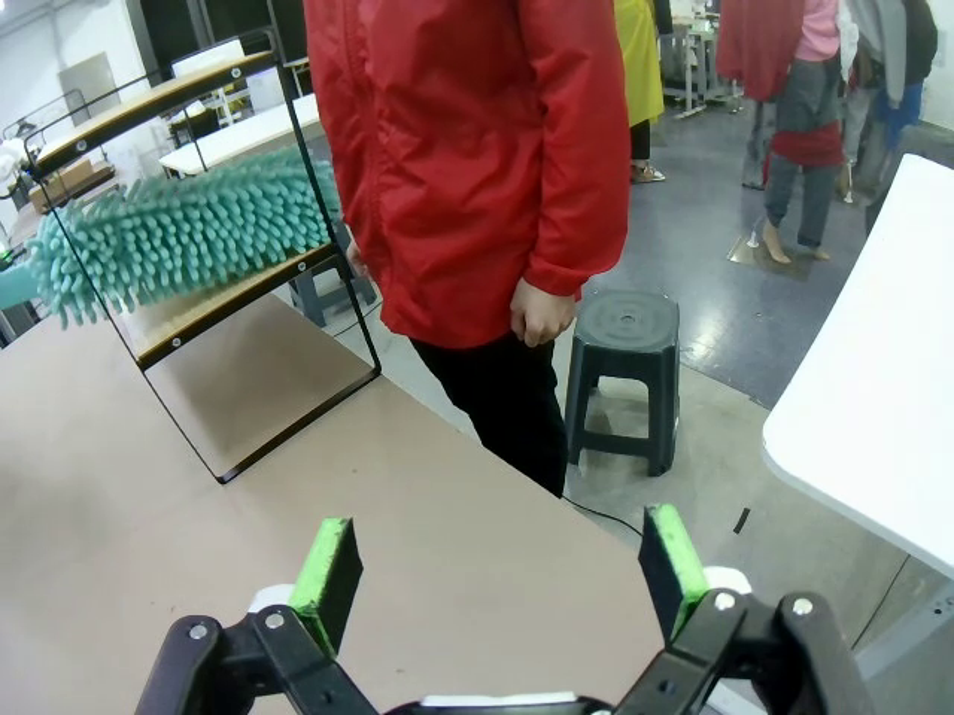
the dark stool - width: 28.4 centimetres
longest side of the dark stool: 44.2 centimetres
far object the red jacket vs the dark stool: The dark stool
